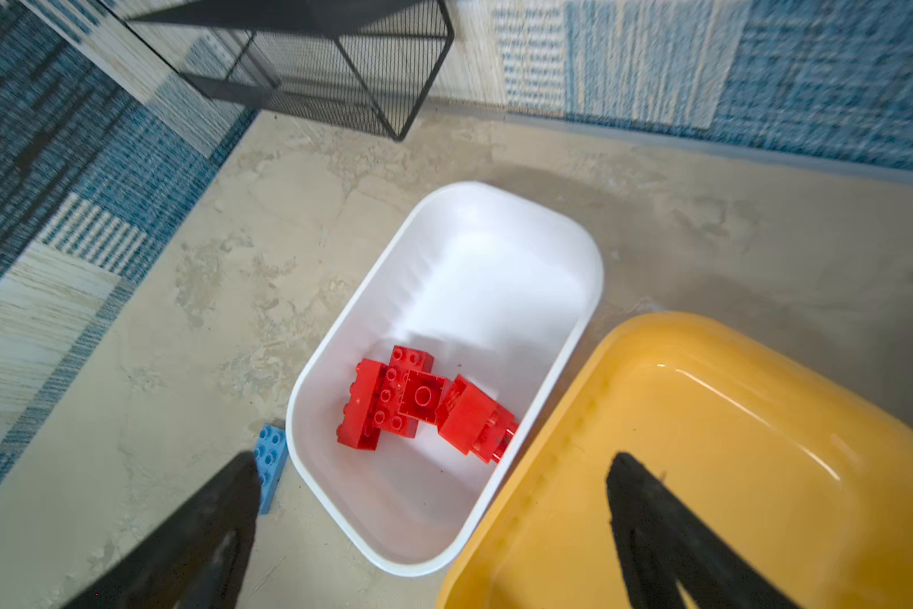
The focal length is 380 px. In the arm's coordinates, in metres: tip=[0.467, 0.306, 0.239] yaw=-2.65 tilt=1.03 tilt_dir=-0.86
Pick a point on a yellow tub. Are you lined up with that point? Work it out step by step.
Yellow tub: at (836, 501)
Where the gripper would land if it went straight down: (523, 492)
Offset right in the image ≈ 0.166 m
Offset up in the image ≈ -0.006 m
Image right, in the arm's axes = (cos(yaw), sin(yaw)) = (cos(-2.65), sin(-2.65)) = (-0.882, -0.472)
Image up, in the arm's axes = (-sin(yaw), cos(yaw)) = (0.472, -0.882)
Move = offset right * image right + offset up * image up = 0.166 * (-0.882, -0.472) + (-0.006) * (0.472, -0.882) = (-0.149, -0.073) m
Goal = tip + move = (0.467, 0.306) + (-0.149, -0.073) = (0.318, 0.233) m
Length of the move = sqrt((-0.149)^2 + (-0.073)^2) = 0.166 m
Lined up (within 0.02 m)? 0.166 >= 0.02, so no
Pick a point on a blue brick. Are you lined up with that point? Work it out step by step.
Blue brick: at (271, 451)
Where the gripper would land if it went straight down: (523, 492)
Offset right in the image ≈ -0.227 m
Offset up in the image ≈ 0.035 m
Image right, in the arm's axes = (cos(yaw), sin(yaw)) = (cos(-2.65), sin(-2.65)) = (-0.882, -0.472)
Image up, in the arm's axes = (-sin(yaw), cos(yaw)) = (0.472, -0.882)
Move = offset right * image right + offset up * image up = -0.227 * (-0.882, -0.472) + 0.035 * (0.472, -0.882) = (0.217, 0.076) m
Goal = tip + move = (0.467, 0.306) + (0.217, 0.076) = (0.684, 0.382) m
Length of the move = sqrt(0.217^2 + 0.076^2) = 0.230 m
Lined up (within 0.02 m)? 0.230 >= 0.02, so no
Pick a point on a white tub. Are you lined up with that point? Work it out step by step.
White tub: at (480, 288)
Where the gripper would land if it went straight down: (523, 492)
Offset right in the image ≈ -0.026 m
Offset up in the image ≈ 0.152 m
Image right, in the arm's axes = (cos(yaw), sin(yaw)) = (cos(-2.65), sin(-2.65)) = (-0.882, -0.472)
Image up, in the arm's axes = (-sin(yaw), cos(yaw)) = (0.472, -0.882)
Move = offset right * image right + offset up * image up = -0.026 * (-0.882, -0.472) + 0.152 * (0.472, -0.882) = (0.095, -0.122) m
Goal = tip + move = (0.467, 0.306) + (0.095, -0.122) = (0.562, 0.184) m
Length of the move = sqrt(0.095^2 + (-0.122)^2) = 0.155 m
Lined up (within 0.02 m)? 0.155 >= 0.02, so no
